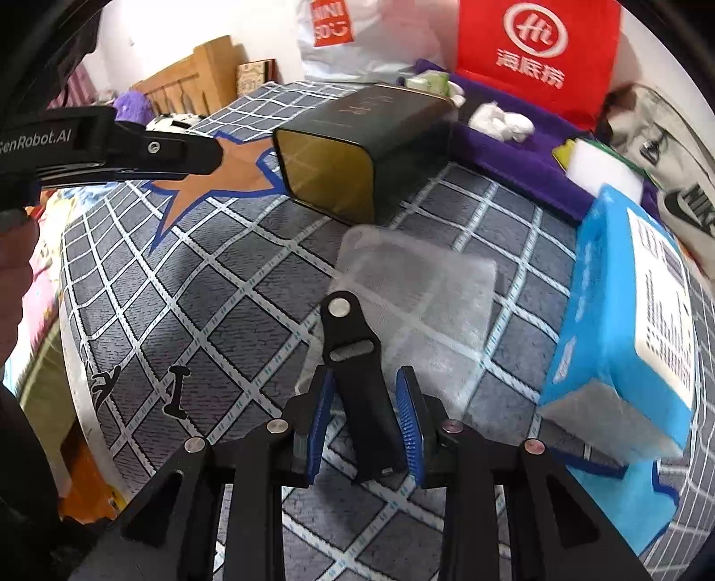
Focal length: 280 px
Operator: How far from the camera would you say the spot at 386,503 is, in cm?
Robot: Around 9.6 centimeters
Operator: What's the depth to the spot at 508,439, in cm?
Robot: Around 10.6 centimeters
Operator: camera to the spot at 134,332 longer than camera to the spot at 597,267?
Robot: Yes
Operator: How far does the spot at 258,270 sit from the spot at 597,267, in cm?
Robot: Around 19.5 centimeters
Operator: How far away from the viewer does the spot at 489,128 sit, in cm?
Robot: Around 20.7 centimeters
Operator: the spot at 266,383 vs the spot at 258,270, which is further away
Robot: The spot at 258,270
